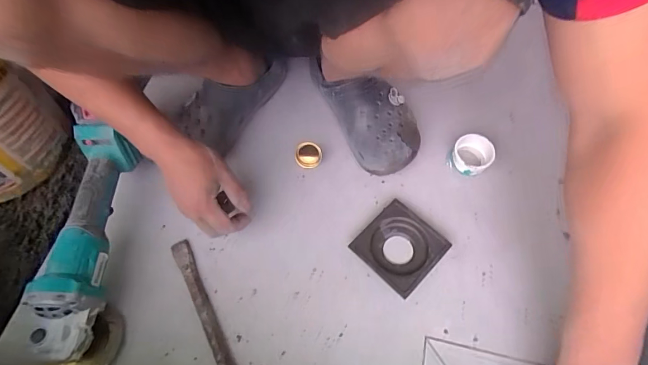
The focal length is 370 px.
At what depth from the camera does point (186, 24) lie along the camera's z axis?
1.132 ft

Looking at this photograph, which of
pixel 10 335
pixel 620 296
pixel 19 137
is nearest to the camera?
pixel 620 296

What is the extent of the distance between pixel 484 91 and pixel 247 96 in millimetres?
402

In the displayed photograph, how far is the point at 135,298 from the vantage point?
0.500 metres

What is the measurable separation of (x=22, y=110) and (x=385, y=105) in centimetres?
54.3

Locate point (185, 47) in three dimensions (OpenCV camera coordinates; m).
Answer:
(-0.137, -0.134, 0.366)

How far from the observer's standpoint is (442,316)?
18.42 inches

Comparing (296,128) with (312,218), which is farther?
(296,128)

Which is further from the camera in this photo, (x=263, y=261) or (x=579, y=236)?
(x=263, y=261)

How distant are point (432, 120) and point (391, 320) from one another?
1.219 ft

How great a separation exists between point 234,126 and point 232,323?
0.294 meters

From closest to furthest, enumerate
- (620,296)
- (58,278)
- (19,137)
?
(620,296), (58,278), (19,137)

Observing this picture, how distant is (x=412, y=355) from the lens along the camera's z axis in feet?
1.478

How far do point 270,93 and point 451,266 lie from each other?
39.8cm

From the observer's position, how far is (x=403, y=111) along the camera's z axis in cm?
57.0

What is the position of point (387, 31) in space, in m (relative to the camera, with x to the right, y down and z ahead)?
(0.041, -0.098, 0.240)

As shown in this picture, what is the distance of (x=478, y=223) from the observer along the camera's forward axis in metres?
0.518

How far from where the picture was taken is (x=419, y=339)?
0.458 metres

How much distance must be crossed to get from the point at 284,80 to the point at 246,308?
390 mm

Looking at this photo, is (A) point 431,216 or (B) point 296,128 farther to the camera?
(B) point 296,128

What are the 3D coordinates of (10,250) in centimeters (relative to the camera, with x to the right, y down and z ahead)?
(-46.5, 10.0, 54.7)

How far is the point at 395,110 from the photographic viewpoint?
567mm

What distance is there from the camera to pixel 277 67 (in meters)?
0.635
